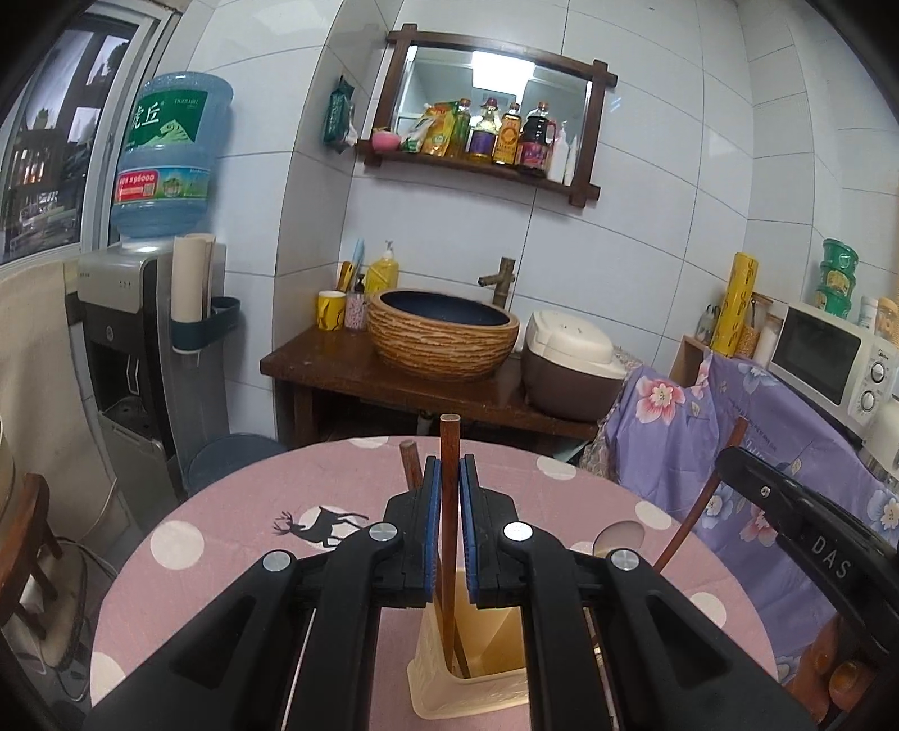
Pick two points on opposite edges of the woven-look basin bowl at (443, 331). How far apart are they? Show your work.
Physical span ≈ 34.0 cm
Opposite edges: (367, 322), (511, 351)
Span in the image = √((511 − 367)² + (351 − 322)²) = 147 px
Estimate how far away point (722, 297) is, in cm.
101.3
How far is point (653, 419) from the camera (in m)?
0.692
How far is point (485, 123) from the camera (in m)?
0.808
